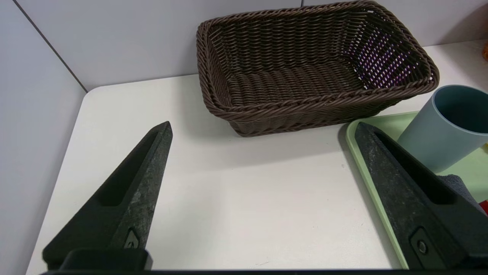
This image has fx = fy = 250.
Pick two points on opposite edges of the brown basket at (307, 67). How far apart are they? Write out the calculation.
Actual size ≈ 29.7 cm
Opposite edges: (200, 80), (424, 52)
Apparent size = sqrt((424 - 200)^2 + (80 - 52)^2) = 226 px
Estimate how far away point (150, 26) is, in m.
0.384
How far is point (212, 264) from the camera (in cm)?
28.1
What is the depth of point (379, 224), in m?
0.296
